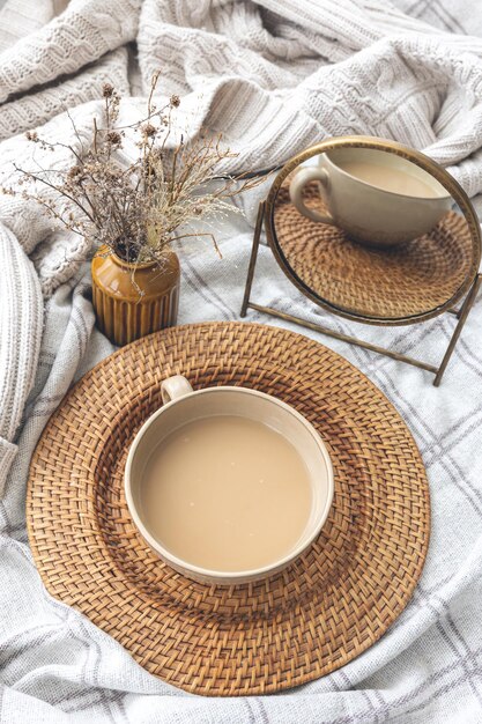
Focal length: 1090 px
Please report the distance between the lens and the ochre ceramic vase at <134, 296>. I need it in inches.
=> 31.1 in
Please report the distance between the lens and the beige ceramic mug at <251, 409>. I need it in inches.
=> 28.9 in
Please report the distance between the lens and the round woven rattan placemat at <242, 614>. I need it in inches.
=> 27.4 in
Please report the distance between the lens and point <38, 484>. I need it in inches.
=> 29.1 in
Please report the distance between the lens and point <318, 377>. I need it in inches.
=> 31.8 in
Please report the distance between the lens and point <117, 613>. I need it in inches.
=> 27.2 in
